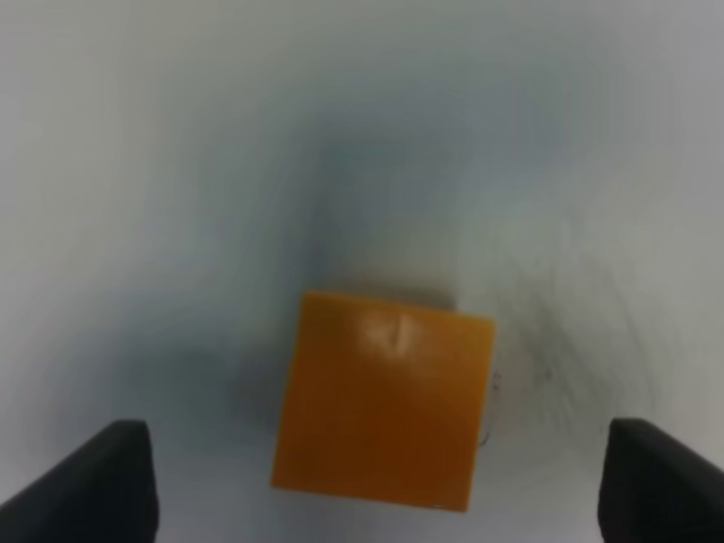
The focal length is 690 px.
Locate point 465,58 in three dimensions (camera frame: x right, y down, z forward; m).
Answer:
(0.025, -0.049, 0.162)

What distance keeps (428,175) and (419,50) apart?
0.029m

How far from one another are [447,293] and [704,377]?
0.064 meters

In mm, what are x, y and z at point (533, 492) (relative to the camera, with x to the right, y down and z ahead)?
(41, 53, 164)

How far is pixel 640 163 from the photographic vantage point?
16.4 cm

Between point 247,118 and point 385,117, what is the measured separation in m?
0.032

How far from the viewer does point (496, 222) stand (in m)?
0.163

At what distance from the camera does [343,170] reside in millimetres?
161

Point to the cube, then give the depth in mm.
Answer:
(385, 401), 140 mm

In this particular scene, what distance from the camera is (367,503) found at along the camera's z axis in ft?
0.531

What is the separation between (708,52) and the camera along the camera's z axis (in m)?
0.165

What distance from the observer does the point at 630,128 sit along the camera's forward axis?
16.4cm

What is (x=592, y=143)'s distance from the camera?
0.537 ft

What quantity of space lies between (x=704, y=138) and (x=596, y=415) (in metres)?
0.071

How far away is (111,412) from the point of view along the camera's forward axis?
15.9 cm
